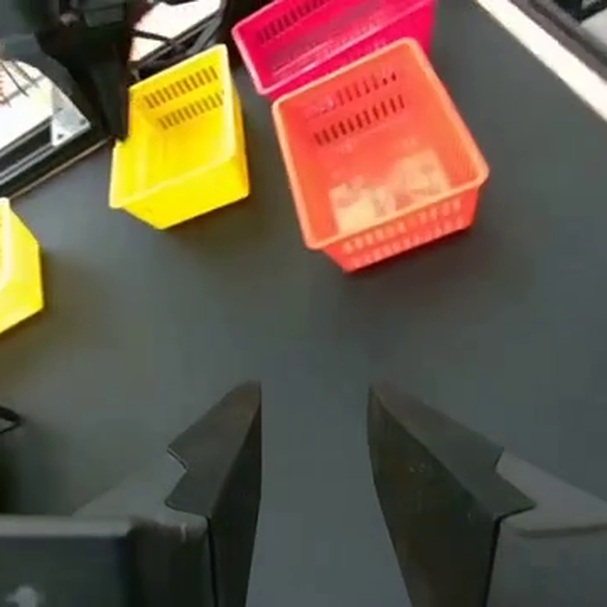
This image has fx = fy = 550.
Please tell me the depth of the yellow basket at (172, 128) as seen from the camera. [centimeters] 53.5
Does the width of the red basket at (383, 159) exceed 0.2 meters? no
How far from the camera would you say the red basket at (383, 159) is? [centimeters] 41.7
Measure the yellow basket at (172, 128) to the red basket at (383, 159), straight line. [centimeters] 22.5
